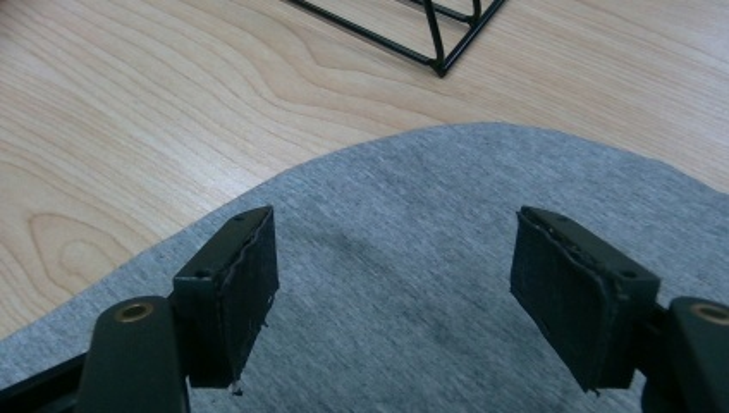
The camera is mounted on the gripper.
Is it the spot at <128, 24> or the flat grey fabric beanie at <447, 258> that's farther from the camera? spot at <128, 24>
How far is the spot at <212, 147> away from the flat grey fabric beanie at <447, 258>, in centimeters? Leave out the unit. 10.1
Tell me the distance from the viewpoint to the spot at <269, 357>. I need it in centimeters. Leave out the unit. 11.2
